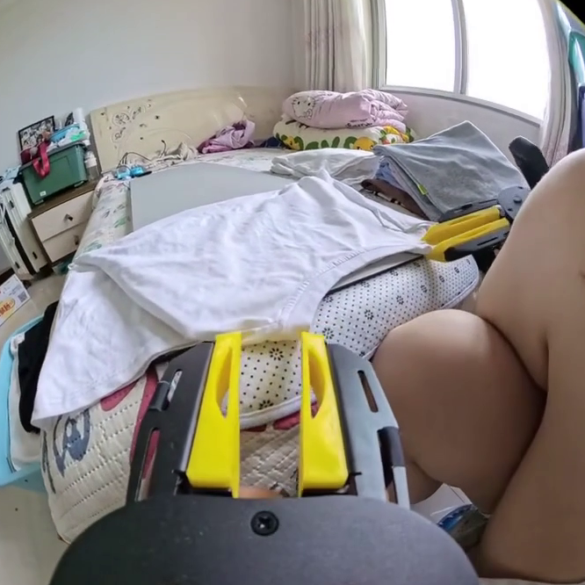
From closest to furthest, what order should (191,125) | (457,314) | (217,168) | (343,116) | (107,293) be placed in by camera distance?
(457,314), (107,293), (217,168), (343,116), (191,125)

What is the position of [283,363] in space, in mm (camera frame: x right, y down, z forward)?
(-7, 59, 201)

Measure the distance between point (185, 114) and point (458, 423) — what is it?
2.818 metres

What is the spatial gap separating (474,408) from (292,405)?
16.9 cm

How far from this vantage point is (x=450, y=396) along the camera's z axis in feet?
0.612

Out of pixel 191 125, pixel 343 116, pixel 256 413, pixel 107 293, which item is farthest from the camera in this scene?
pixel 191 125

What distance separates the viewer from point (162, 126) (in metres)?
1.869

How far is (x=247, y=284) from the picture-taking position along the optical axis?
10.55 inches

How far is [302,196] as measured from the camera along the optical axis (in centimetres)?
57.6

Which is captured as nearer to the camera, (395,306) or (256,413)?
(256,413)

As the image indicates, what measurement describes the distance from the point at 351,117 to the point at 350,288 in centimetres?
164.7

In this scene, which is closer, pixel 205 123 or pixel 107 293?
pixel 107 293

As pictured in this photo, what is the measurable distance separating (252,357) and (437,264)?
32.9cm

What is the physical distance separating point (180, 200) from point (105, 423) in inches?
26.06

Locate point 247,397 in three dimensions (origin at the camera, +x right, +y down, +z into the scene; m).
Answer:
(-0.034, 0.079, 0.173)

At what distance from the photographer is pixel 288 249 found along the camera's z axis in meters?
0.345

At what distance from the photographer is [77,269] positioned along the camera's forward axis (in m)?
0.351

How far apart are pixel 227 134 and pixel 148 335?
8.119ft

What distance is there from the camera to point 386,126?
142.2cm

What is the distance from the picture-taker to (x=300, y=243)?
0.360 m

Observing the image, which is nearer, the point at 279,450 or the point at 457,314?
the point at 279,450

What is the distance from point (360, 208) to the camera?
511 millimetres

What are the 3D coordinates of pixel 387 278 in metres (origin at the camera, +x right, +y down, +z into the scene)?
(0.122, -0.020, 0.306)
